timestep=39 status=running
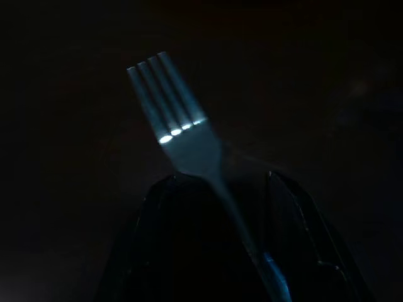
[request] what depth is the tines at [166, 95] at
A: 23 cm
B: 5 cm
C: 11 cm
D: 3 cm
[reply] C
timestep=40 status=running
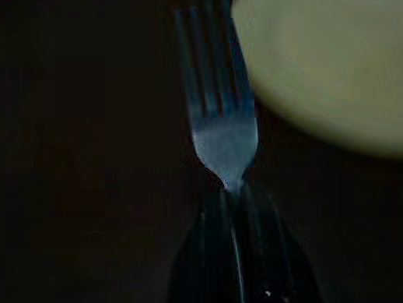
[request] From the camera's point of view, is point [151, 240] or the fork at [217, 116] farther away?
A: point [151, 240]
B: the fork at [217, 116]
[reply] A
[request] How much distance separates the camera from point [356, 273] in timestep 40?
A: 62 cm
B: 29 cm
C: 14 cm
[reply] C
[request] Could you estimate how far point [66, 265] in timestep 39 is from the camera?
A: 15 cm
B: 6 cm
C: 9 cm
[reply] C
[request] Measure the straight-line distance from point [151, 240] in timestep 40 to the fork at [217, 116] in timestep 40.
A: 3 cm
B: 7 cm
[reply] B
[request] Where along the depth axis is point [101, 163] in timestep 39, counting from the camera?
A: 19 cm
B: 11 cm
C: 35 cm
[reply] B
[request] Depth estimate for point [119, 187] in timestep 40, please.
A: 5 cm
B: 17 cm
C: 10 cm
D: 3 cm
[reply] B
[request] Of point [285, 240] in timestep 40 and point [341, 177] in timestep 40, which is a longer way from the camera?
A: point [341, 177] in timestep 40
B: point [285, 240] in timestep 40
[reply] A
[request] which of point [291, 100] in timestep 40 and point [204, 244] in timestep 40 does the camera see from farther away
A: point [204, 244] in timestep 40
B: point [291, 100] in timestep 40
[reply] B
